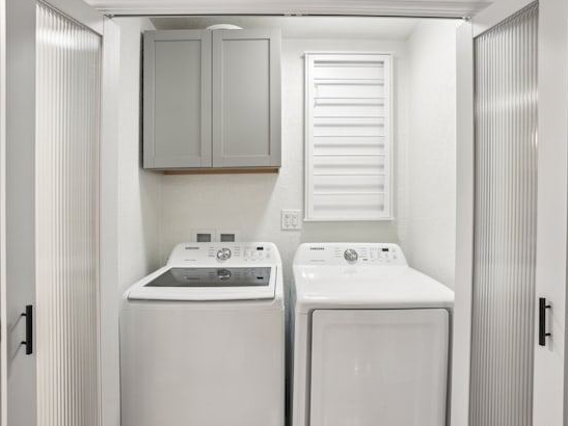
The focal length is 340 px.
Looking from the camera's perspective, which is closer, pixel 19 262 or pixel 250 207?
pixel 19 262

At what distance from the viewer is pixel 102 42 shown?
1.32 metres

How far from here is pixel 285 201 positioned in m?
2.42

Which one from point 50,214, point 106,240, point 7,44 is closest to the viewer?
point 7,44

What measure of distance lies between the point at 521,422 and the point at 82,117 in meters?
1.79

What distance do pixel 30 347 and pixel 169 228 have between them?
1476mm

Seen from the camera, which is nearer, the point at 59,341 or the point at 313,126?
the point at 59,341

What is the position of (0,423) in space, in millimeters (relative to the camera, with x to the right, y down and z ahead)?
(-727, 539, 888)

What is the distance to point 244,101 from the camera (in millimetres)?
2071

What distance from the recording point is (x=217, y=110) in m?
2.07

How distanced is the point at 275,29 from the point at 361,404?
6.74ft

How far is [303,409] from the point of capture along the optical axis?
1570mm

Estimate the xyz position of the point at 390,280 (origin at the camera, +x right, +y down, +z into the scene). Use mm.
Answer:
(577, 361, 1842)

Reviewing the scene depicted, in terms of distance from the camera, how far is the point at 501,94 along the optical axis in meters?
1.17

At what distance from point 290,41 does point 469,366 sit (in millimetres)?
2202

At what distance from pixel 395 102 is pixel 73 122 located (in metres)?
1.99

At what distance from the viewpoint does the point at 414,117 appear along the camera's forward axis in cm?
228

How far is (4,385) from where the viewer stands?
2.91 feet

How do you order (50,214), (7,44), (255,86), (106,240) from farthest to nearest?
(255,86) > (106,240) > (50,214) > (7,44)

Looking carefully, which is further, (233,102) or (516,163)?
(233,102)

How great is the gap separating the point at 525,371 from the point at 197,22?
2462 mm

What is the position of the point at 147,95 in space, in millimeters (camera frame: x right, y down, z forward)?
(-811, -703, 2063)

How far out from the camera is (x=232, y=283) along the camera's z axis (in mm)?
1733
